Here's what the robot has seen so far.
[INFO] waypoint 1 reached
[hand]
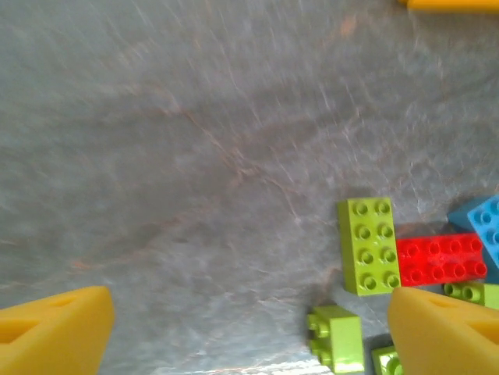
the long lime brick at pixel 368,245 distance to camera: 8.0 inches
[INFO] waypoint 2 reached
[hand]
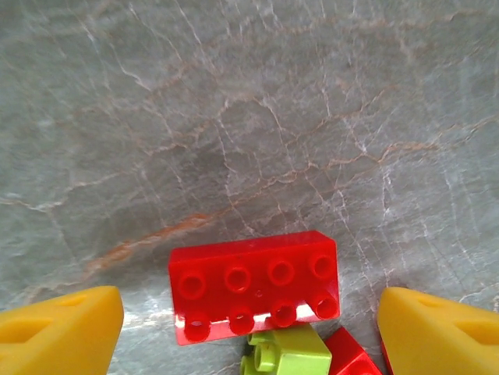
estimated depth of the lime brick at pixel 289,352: 4.1 inches
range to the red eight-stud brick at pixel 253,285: 4.4 inches
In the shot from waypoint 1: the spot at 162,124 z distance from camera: 8.6 inches
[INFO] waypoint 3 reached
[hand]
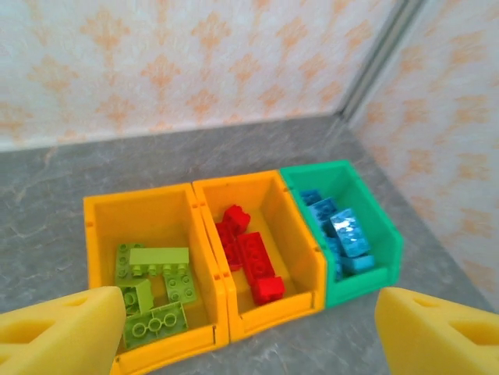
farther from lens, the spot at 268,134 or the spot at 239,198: the spot at 268,134
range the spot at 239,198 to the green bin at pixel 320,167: 5.0 inches
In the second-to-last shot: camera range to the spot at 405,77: 5.4 inches
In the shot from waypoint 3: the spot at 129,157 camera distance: 18.7 inches
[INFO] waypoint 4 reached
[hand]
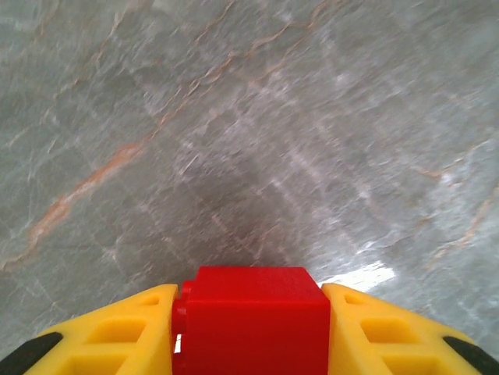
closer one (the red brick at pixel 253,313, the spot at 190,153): the red brick at pixel 253,313
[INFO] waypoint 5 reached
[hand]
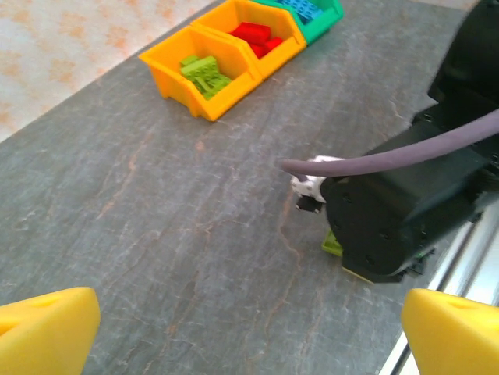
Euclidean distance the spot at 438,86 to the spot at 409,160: 3.0 inches
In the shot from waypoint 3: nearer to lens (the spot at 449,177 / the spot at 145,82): the spot at 145,82
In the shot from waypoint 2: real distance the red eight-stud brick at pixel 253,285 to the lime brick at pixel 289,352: 1.0 inches
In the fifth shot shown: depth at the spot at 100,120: 22.5 inches
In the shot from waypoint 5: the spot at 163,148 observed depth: 19.7 inches
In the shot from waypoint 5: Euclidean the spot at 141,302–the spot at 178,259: 2.6 inches
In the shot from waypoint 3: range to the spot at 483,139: 18.8 inches
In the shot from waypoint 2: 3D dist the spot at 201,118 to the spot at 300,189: 2.0 inches
